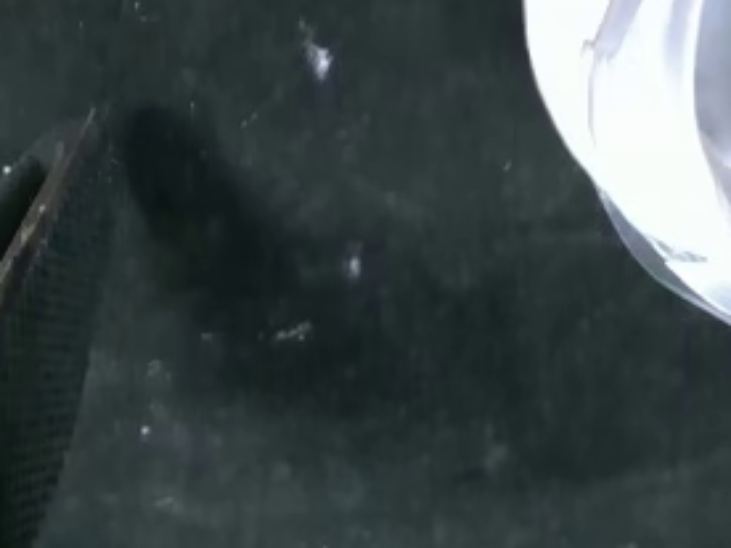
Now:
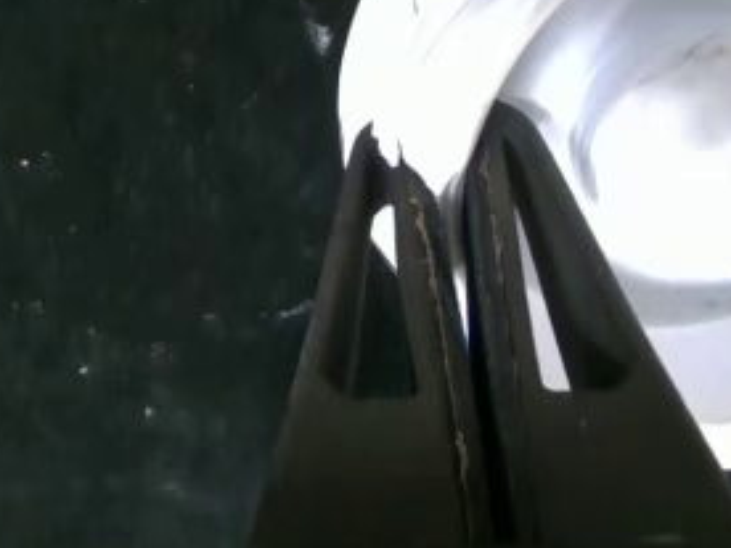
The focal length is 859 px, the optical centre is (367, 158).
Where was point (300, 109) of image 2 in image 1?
[298, 130]
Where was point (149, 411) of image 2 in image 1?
[145, 429]
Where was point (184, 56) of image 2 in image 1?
[184, 74]
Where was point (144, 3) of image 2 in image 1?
[145, 21]
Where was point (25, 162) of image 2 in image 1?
hidden
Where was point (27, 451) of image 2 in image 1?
hidden
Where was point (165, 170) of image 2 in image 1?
[165, 187]
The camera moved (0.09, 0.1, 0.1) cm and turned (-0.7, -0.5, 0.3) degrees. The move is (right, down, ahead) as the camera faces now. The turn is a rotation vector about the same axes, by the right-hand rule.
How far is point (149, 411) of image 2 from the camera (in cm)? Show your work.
Match in image 1: (145, 429)
Lens distortion: small
Without the rotation = (145, 429) rotated by (0.7, 0.5, -0.3) degrees = (155, 418)
Shift in y = 418 - 411 = 7 px, too small to triangulate
Depth: about 15.1 cm
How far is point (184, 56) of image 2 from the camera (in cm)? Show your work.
Match in image 1: (184, 74)
Lens distortion: small
Without the rotation = (184, 74) rotated by (0.7, 0.5, -0.3) degrees = (191, 64)
Shift in y = 64 - 56 = 8 px, too small to triangulate
Depth: about 12.4 cm
